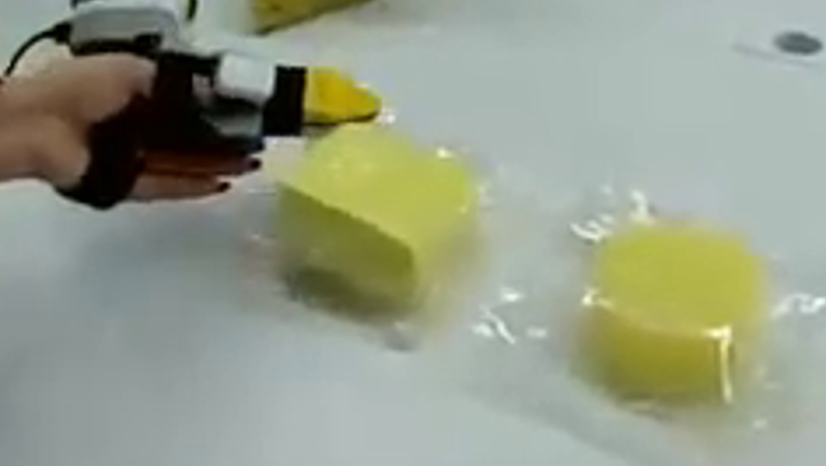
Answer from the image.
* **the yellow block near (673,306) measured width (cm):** 7.5
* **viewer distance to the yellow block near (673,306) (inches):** 11.8
